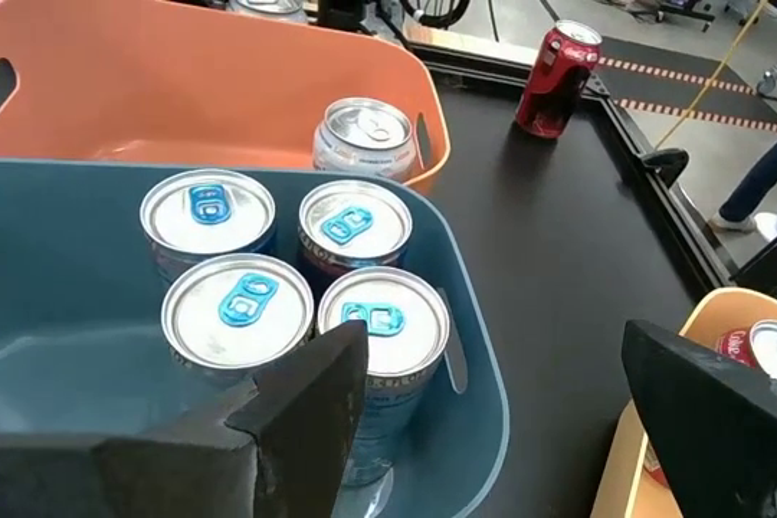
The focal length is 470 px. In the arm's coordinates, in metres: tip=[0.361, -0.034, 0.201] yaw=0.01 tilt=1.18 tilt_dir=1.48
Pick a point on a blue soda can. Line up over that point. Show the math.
Blue soda can: pixel (238, 302)
Where the gripper would land: below the image
Gap right in the image ≈ -0.077 m
Gap up in the image ≈ 0.046 m
Image right, in the arm's axes = (cos(yaw), sin(yaw)) = (cos(0.01), sin(0.01)) = (1.000, 0.010)
Image up, in the arm's axes = (-sin(yaw), cos(yaw)) = (-0.010, 1.000)
Move = gap right × image right + gap up × image up = -0.077 × (1.000, 0.010) + 0.046 × (-0.010, 1.000) = (-0.077, 0.045) m
New position = tip + move = (0.361, -0.034) + (-0.077, 0.045) = (0.284, 0.011) m
Length of the move = √((-0.077)² + 0.045²) = 0.089 m
Already lined up (within 0.02 m)? 0.089 ≥ 0.02, so no
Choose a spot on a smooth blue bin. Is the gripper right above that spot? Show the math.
Smooth blue bin: pixel (75, 288)
Where the gripper would land: below the image
Gap right in the image ≈ -0.193 m
Gap up in the image ≈ 0.111 m
Image right, in the arm's axes = (cos(yaw), sin(yaw)) = (cos(0.01), sin(0.01)) = (1.000, 0.010)
Image up, in the arm's axes = (-sin(yaw), cos(yaw)) = (-0.010, 1.000)
Move = gap right × image right + gap up × image up = -0.193 × (1.000, 0.010) + 0.111 × (-0.010, 1.000) = (-0.194, 0.109) m
New position = tip + move = (0.361, -0.034) + (-0.194, 0.109) = (0.167, 0.075) m
Length of the move = √((-0.194)² + 0.109²) = 0.223 m
Lined up (within 0.02 m)? 0.223 ≥ 0.02, so no
